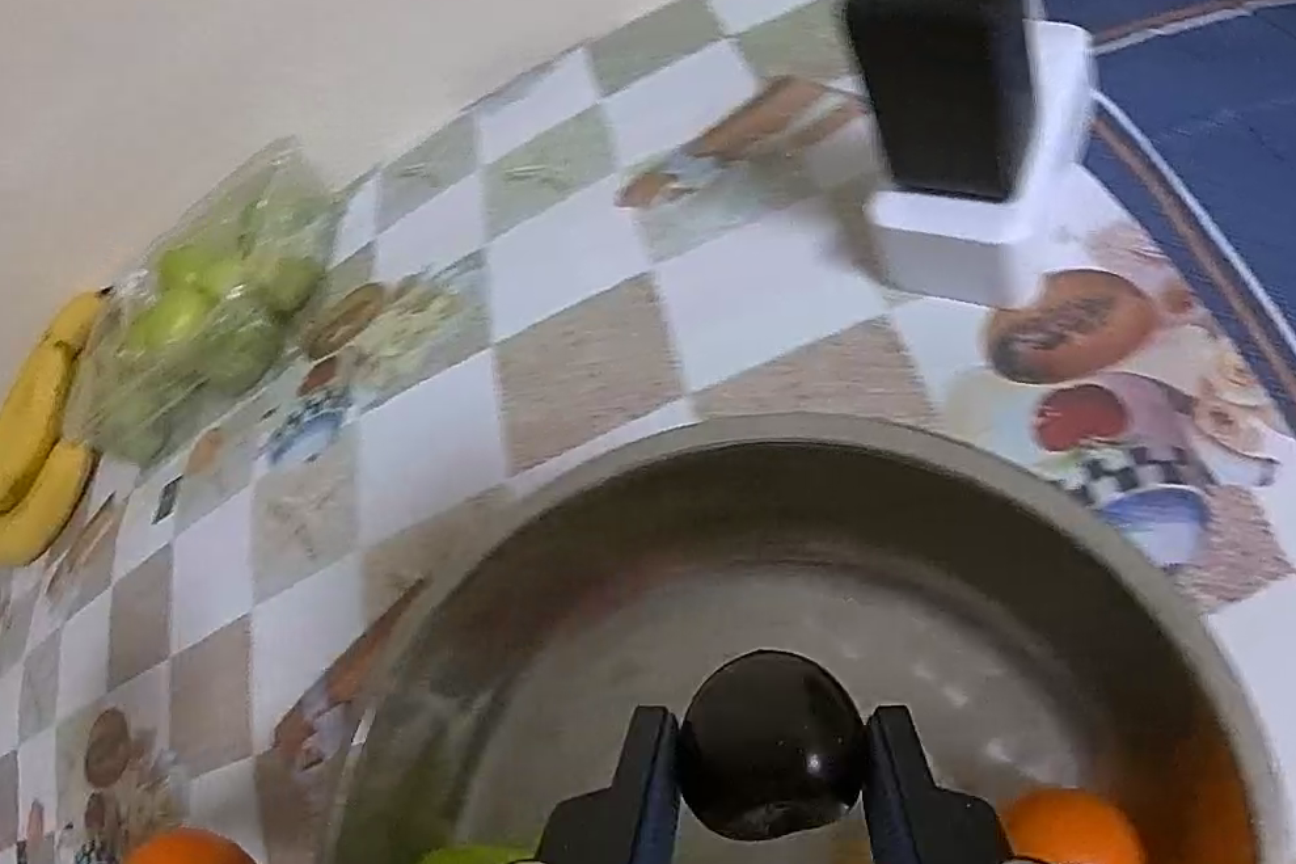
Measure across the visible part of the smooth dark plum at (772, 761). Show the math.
Real size ~ 2.9 cm
Opposite edges: (772, 649), (772, 839)
Size in the image = 839 - 649 = 190 px
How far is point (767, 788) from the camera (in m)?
0.108
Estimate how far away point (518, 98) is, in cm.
35.2
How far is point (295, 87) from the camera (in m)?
0.329
